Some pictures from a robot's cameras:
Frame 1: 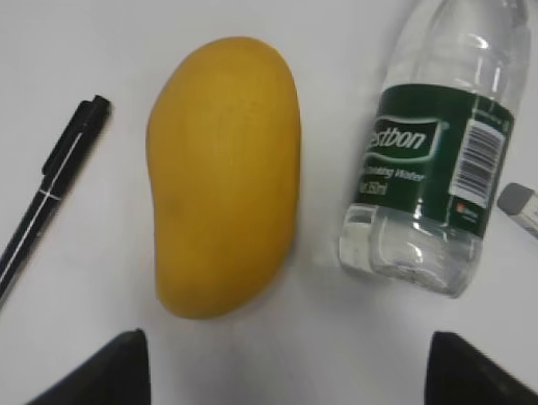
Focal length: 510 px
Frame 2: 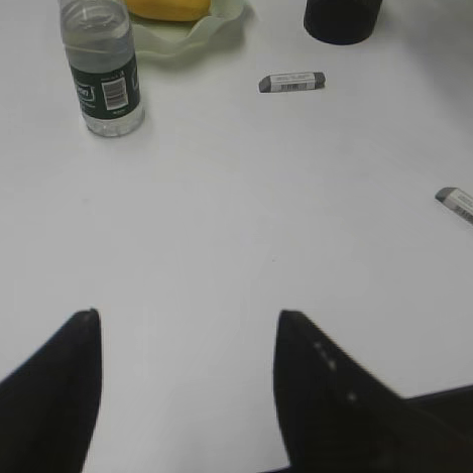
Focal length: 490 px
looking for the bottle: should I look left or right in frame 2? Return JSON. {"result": "left"}
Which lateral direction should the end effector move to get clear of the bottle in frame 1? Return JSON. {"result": "left"}
